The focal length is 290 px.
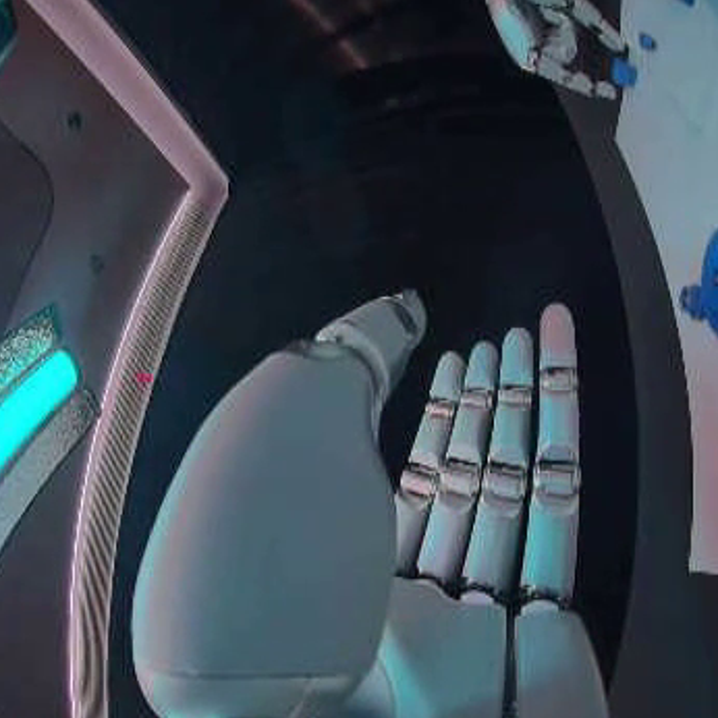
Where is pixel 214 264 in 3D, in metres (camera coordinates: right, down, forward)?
(-0.811, -0.451, 1.473)

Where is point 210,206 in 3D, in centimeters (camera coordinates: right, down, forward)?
(-104.6, -90.8, 179.0)

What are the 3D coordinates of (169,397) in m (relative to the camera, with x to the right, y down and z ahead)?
(-0.927, 0.123, 1.193)

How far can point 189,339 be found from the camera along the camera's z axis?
1291mm

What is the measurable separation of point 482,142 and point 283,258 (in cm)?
92.1

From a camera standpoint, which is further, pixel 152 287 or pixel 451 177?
pixel 152 287

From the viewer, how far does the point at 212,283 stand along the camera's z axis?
1.399m

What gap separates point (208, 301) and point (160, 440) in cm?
60.4

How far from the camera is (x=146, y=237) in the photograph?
141.3 centimetres

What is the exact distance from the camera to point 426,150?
1.098 m

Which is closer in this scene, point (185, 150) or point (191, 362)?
point (191, 362)

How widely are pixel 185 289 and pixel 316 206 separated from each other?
3.082 feet

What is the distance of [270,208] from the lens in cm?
143.2

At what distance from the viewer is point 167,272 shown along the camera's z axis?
1.477 meters

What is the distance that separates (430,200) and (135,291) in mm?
1578

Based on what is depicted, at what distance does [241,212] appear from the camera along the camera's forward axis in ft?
5.227

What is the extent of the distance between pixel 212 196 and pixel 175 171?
0.317 meters

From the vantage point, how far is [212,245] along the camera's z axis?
5.253ft

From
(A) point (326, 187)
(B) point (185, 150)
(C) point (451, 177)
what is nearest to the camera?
(C) point (451, 177)

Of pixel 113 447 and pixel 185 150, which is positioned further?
pixel 185 150

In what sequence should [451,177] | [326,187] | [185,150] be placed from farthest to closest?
1. [185,150]
2. [326,187]
3. [451,177]

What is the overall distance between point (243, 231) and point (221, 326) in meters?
0.531

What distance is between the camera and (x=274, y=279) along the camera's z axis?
1.151m
